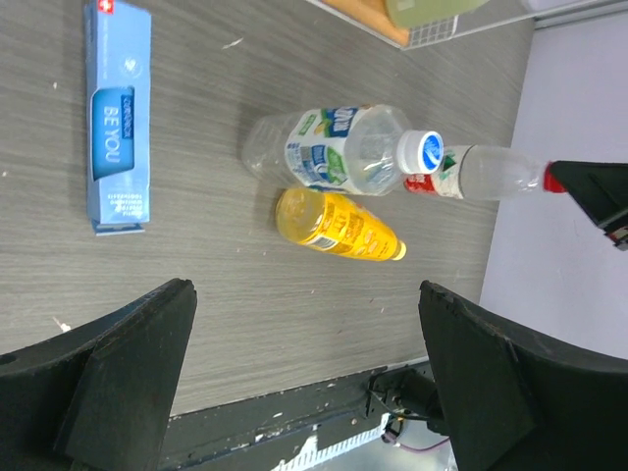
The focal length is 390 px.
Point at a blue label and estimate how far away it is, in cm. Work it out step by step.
Pixel: (112, 105)
Opposite edges: (112, 88), (112, 174)
Apparent span = 174 - 88 = 86 px
True span ≈ 6.3 cm
Depth = focal length · true span / apparent span = 390 · 6.3 / 86 = 28.6 cm
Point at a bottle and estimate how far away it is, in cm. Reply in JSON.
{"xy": [356, 151], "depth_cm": 27.8}
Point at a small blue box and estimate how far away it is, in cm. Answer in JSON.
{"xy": [116, 25], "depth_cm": 27.1}
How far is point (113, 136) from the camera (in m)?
0.290
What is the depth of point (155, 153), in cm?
33.5
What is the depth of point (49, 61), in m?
0.275
